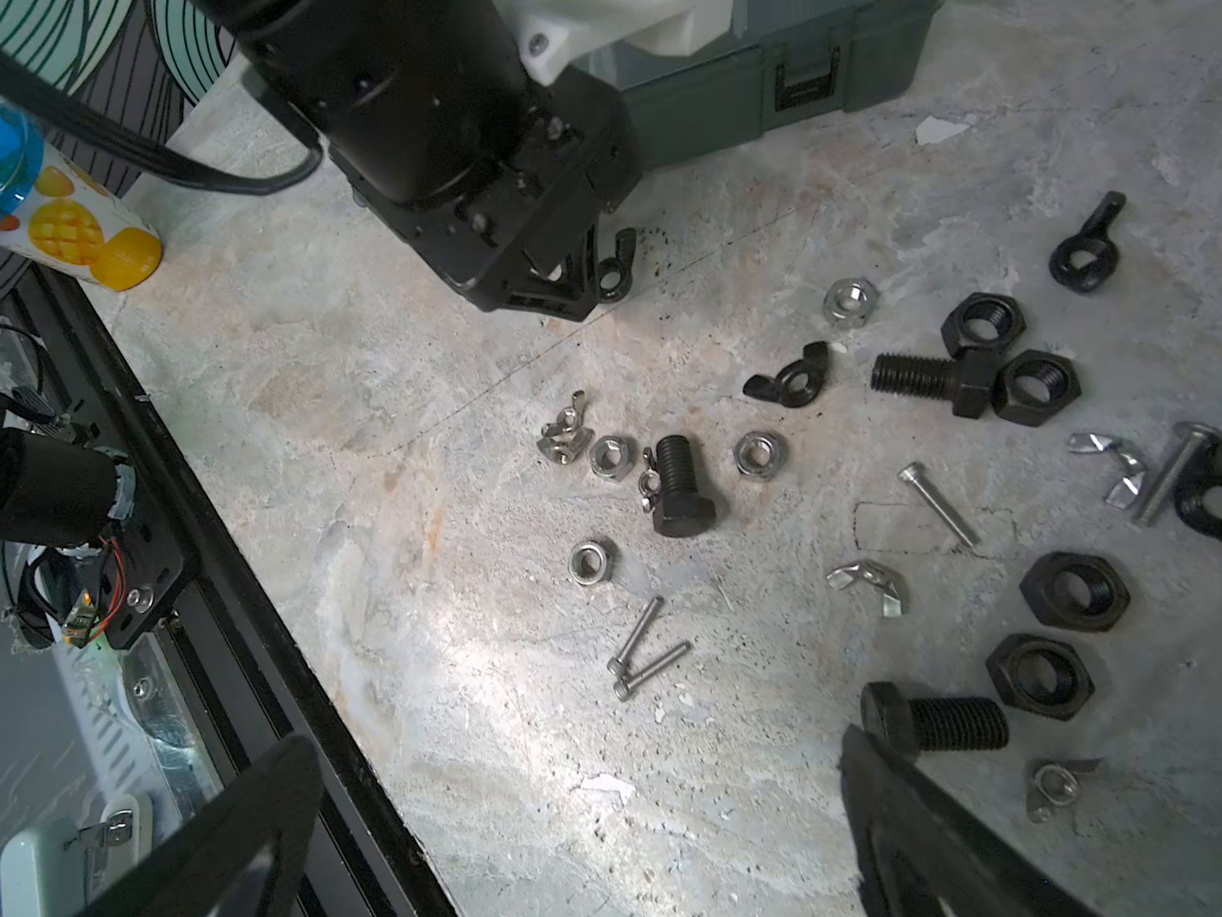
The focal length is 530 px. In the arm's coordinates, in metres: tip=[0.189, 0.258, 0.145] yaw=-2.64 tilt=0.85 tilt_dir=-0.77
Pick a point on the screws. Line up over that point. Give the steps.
Screws: at (657, 665)
Spot straight below the gripper: (670, 708)
Offset right in the picture ≈ -0.004 m
Offset up in the picture ≈ 0.016 m
Picture right, in the arm's axes = (cos(yaw), sin(yaw)) = (cos(-2.64), sin(-2.64)) = (-0.877, -0.481)
Picture up, in the arm's axes = (-sin(yaw), cos(yaw)) = (0.481, -0.877)
Move = offset right · picture right + offset up · picture up = -0.004 · (-0.877, -0.481) + 0.016 · (0.481, -0.877) = (0.011, -0.012) m
New position = tip + move = (0.189, 0.258) + (0.011, -0.012) = (0.200, 0.246) m
Length of the move = √(0.011² + (-0.012)²) = 0.016 m
Lined up to begin with (within 0.02 m)? 0.016 < 0.02, so yes
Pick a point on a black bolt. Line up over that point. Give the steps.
Black bolt: at (942, 726)
Spot straight below the gripper: (670, 708)
Offset right in the picture ≈ 0.094 m
Offset up in the picture ≈ -0.001 m
Picture right, in the arm's axes = (cos(yaw), sin(yaw)) = (cos(-2.64), sin(-2.64)) = (-0.877, -0.481)
Picture up, in the arm's axes = (-sin(yaw), cos(yaw)) = (0.481, -0.877)
Move = offset right · picture right + offset up · picture up = 0.094 · (-0.877, -0.481) + (-0.001) · (0.481, -0.877) = (-0.083, -0.044) m
New position = tip + move = (0.189, 0.258) + (-0.083, -0.044) = (0.106, 0.214) m
Length of the move = √((-0.083)² + (-0.044)²) = 0.094 m
Lined up to begin with (within 0.02 m)? 0.094 ≥ 0.02, so no
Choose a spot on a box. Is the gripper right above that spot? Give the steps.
Box: at (777, 72)
Spot straight below the gripper: (670, 708)
Offset right in the picture ≈ 0.070 m
Offset up in the picture ≈ 0.258 m
Picture right, in the arm's axes = (cos(yaw), sin(yaw)) = (cos(-2.64), sin(-2.64)) = (-0.877, -0.481)
Picture up, in the arm's axes = (-sin(yaw), cos(yaw)) = (0.481, -0.877)
Move = offset right · picture right + offset up · picture up = 0.070 · (-0.877, -0.481) + 0.258 · (0.481, -0.877) = (0.063, -0.260) m
New position = tip + move = (0.189, 0.258) + (0.063, -0.260) = (0.252, -0.002) m
Length of the move = √(0.063² + (-0.260)²) = 0.268 m
Lined up (within 0.02 m)? 0.268 ≥ 0.02, so no
